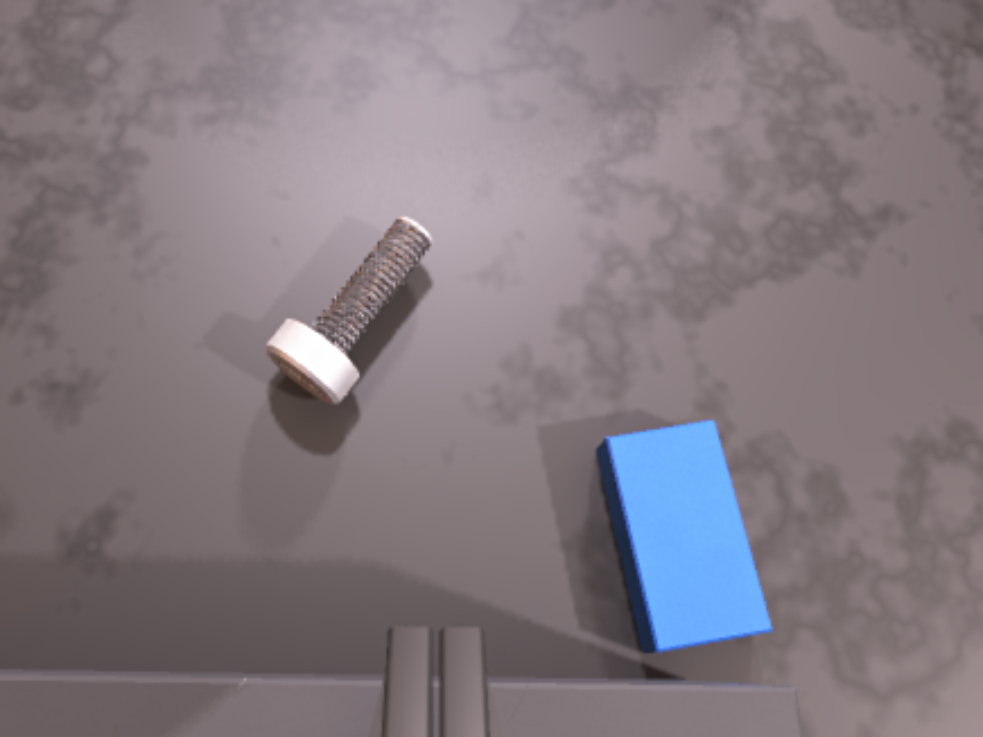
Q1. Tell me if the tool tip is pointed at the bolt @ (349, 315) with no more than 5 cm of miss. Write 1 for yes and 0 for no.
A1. 1

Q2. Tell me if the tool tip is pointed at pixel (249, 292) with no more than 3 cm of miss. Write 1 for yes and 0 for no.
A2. 0

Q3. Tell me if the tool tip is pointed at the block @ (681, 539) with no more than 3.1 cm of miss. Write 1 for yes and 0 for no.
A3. 0

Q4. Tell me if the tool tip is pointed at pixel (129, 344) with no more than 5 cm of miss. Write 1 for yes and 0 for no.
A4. 0

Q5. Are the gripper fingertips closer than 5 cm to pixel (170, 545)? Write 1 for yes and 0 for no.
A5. 0

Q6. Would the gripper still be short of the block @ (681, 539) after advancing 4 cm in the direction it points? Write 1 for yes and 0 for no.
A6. 1

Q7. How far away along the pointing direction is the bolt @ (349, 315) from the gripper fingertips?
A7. 11.3 cm

